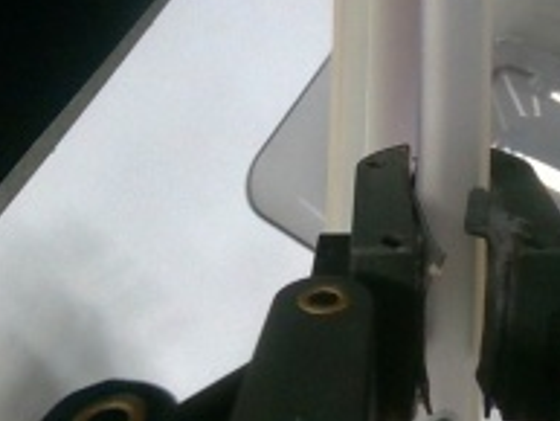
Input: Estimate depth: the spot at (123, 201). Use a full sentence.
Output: The spot at (123, 201) lies at roughly 17.9 in from the camera.
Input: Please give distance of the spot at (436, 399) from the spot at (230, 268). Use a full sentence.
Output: Measured in 3D, the distance from the spot at (436, 399) to the spot at (230, 268) is 11.8 in.
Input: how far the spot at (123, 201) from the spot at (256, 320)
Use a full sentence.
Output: Between the spot at (123, 201) and the spot at (256, 320), the distance is 5.8 in.
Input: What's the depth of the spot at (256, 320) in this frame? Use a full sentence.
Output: From the lens, the spot at (256, 320) is about 14.2 in away.
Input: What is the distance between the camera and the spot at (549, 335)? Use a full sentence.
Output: The spot at (549, 335) appears at a camera distance of 3.0 in.
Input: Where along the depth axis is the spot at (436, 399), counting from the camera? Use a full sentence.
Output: The spot at (436, 399) sits 3.5 in from the camera.
